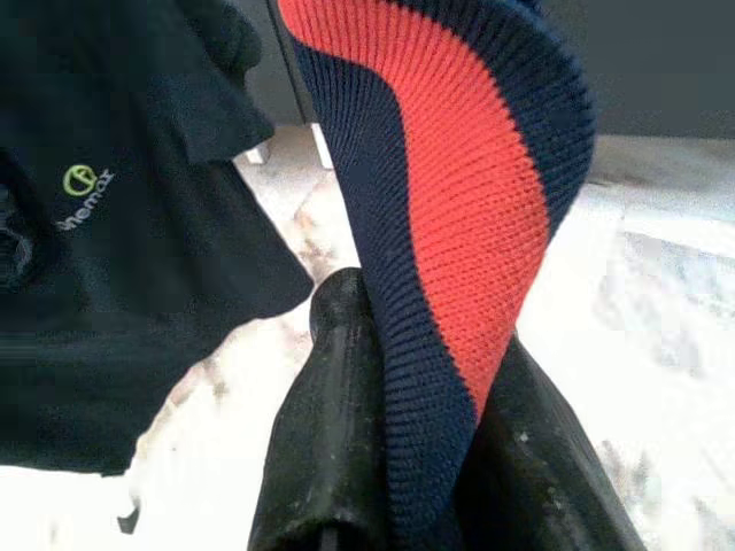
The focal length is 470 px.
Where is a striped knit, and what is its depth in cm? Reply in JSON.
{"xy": [453, 106], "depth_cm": 5.6}
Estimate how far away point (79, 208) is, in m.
0.336
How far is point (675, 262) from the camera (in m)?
0.811
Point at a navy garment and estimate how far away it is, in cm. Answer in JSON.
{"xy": [126, 115], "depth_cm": 32.5}
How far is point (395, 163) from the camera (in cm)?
6.1
